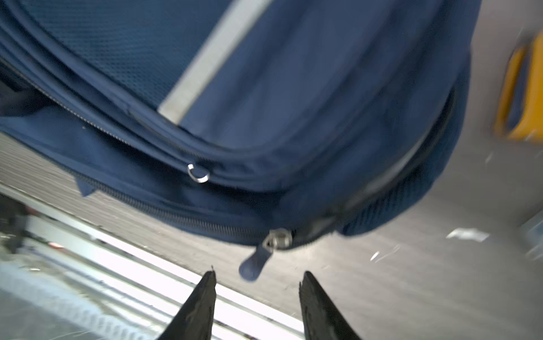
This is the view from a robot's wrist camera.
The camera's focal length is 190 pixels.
lens-to-bag @ (176, 122) distance (centimetres)	8.6
TCP aim correction toward the bag @ (176, 122) (centimetres)	left 3.8 / up 6.7
